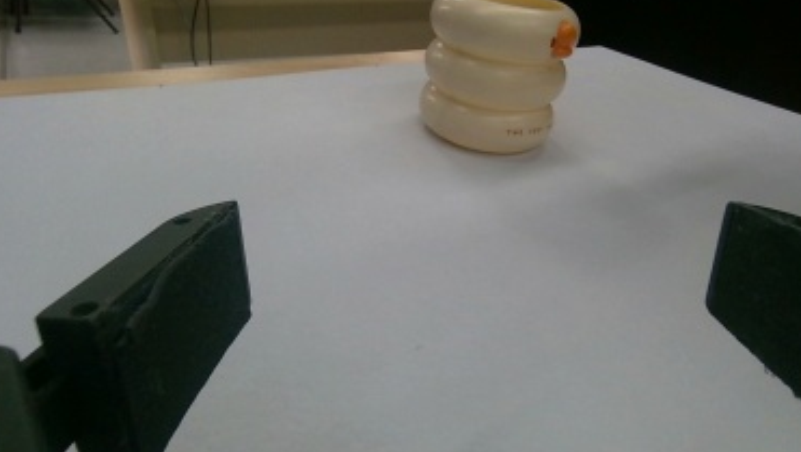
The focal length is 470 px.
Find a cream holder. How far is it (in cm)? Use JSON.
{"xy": [506, 31], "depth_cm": 29.1}
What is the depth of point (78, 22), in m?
2.77
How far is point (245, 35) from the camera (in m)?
1.49
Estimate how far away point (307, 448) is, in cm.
14.8
